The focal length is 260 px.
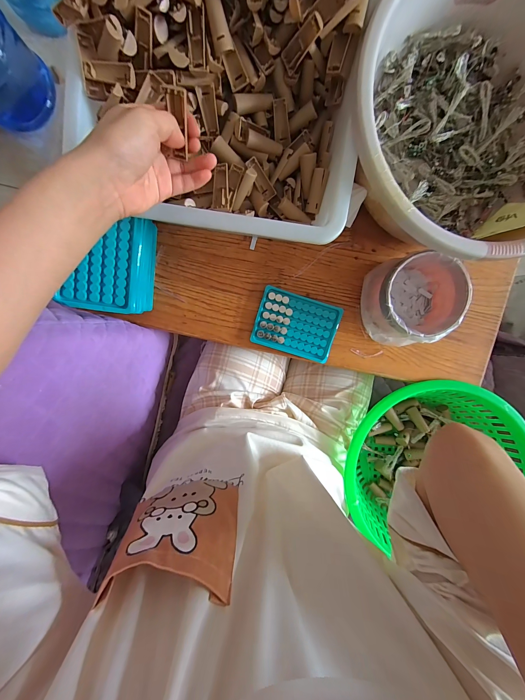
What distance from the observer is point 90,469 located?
0.36 metres

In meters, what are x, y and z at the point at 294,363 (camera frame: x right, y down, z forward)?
(0.064, 0.026, 0.527)

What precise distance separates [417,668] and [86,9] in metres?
0.61

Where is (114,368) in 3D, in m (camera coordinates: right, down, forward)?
(-0.204, 0.026, 0.362)

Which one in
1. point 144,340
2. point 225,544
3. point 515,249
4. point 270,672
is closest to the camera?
point 270,672

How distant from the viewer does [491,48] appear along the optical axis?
34.6 centimetres

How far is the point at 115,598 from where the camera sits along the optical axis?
18.5 cm

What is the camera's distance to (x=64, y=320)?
296 mm

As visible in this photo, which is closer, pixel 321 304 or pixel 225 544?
pixel 225 544

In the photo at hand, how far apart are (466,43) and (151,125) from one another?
44.1 cm

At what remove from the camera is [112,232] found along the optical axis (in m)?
0.32

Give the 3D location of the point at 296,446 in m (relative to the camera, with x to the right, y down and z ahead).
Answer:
(0.053, 0.151, 0.410)

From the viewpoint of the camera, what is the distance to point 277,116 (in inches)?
12.89

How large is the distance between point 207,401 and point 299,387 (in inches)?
6.73

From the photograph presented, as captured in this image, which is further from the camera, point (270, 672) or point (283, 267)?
point (283, 267)

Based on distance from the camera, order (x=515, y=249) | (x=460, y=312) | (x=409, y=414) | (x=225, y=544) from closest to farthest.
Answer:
(x=225, y=544), (x=515, y=249), (x=460, y=312), (x=409, y=414)

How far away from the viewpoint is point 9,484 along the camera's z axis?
182mm

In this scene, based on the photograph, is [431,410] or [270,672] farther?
[431,410]

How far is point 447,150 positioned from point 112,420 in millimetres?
622

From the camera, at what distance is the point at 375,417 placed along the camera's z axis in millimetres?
446

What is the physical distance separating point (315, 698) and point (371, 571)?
0.10 m

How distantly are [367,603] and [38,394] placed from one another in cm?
34.4

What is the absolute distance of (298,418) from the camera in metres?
0.46
